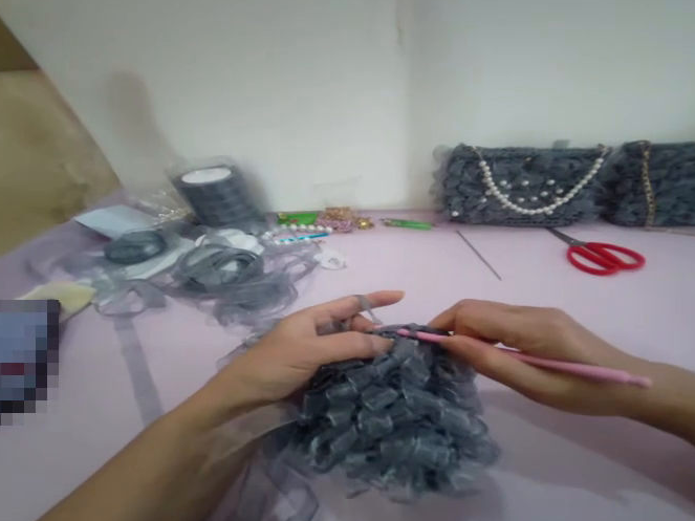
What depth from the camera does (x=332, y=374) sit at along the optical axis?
0.650ft

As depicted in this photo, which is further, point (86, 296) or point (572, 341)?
point (86, 296)

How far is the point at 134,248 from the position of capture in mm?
504

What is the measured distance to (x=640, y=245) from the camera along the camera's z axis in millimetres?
420

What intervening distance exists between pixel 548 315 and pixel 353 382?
4.74 inches

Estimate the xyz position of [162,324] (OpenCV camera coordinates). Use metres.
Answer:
(-0.215, 0.099, 0.383)

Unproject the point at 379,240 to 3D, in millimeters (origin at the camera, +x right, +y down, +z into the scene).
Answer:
(49, -40, 503)

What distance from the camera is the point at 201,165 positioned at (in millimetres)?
531

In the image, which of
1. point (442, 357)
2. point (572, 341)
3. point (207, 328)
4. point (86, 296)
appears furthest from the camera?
point (86, 296)

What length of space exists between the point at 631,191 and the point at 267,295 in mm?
527

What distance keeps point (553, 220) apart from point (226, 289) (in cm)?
47.3

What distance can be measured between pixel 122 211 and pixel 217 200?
0.215m

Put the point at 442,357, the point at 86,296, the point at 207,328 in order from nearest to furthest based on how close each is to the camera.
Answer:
1. the point at 442,357
2. the point at 207,328
3. the point at 86,296

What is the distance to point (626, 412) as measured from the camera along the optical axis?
15.9 cm

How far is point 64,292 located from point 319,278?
330mm

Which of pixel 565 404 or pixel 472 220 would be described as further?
pixel 472 220

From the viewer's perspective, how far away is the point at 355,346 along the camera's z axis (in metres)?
0.189

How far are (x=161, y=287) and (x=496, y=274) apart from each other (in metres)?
0.435

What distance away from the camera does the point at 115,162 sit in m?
0.555

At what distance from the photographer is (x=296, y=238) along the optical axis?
514 mm

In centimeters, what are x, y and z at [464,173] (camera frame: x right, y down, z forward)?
(16.3, -15.8, 45.9)

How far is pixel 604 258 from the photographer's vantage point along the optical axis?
399mm
